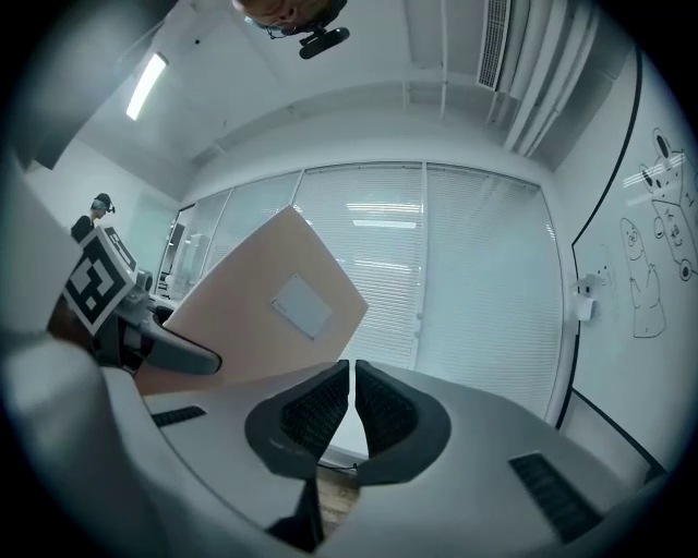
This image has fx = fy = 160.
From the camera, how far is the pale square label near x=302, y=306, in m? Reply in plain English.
From the viewpoint of this photo, the pale square label near x=302, y=306 is 0.22 m away.
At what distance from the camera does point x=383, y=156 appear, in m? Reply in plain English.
The camera is separated from point x=383, y=156 by 1.16 m.
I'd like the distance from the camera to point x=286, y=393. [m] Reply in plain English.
In this image, the depth of point x=286, y=393 is roughly 0.06 m.
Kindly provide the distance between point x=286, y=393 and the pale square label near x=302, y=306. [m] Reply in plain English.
The 3D distance between point x=286, y=393 and the pale square label near x=302, y=306 comes to 0.16 m.
